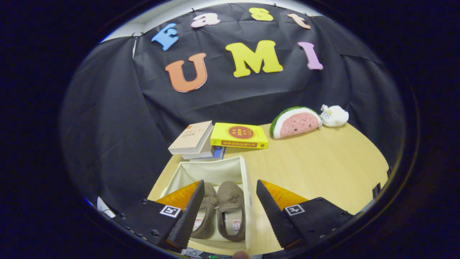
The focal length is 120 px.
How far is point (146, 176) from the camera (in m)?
0.677
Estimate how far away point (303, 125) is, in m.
0.516
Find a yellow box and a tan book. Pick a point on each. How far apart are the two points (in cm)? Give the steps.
Yellow box: at (245, 136), depth ≈ 53.4 cm
Tan book: at (187, 144), depth ≈ 49.7 cm
Difference in the image plane ≈ 26.6 cm
Depth difference = 53.4 − 49.7 = 3.7 cm
Total distance = √(difference in the image plane² + depth difference²) = √(26.6² + 3.7²) = 26.9 cm
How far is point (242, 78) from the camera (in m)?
0.711
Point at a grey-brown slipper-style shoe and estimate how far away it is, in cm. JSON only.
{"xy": [210, 204], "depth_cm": 25.1}
